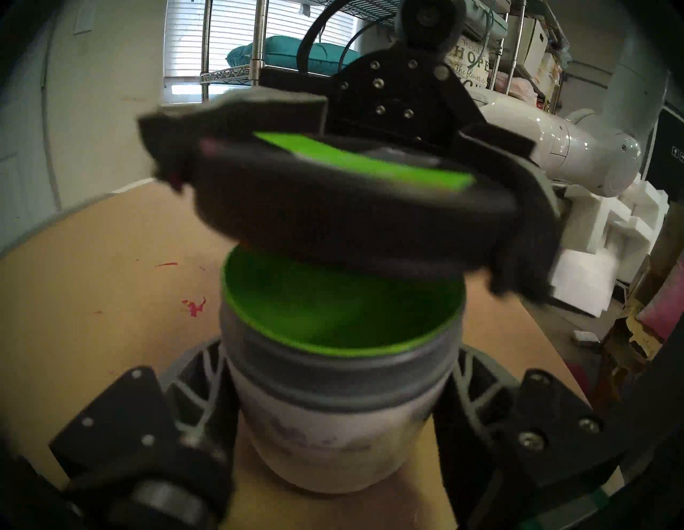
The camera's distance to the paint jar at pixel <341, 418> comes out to 0.06 m.
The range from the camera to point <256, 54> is 0.47 m.
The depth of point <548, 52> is 1.44 m.
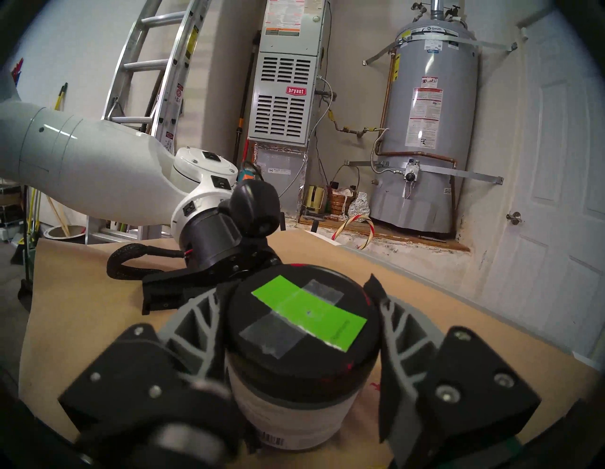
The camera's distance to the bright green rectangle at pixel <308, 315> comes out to 0.09 m.
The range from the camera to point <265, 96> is 1.28 m.
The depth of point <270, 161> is 1.52 m.
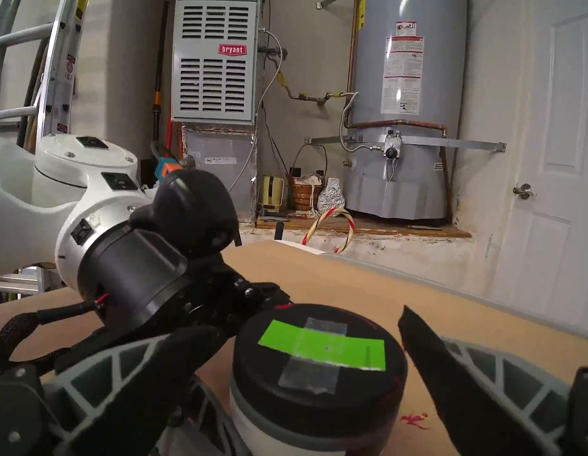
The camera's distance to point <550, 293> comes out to 1.05 m.
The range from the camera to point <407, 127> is 1.48 m.
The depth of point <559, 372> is 0.21 m.
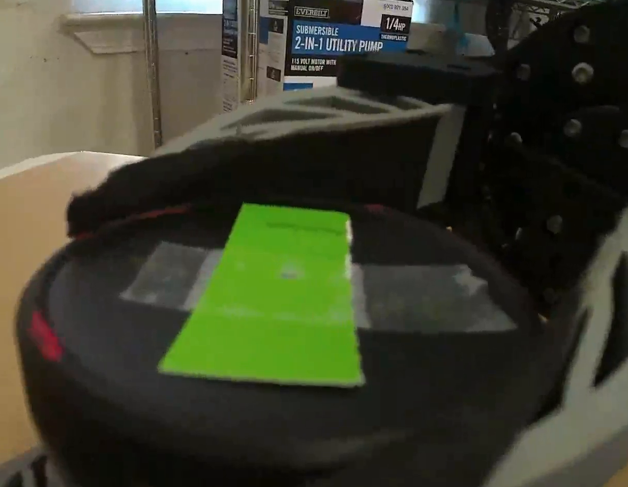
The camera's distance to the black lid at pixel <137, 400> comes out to 0.05 m.
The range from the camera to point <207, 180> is 0.10 m.
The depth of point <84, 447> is 0.05 m.
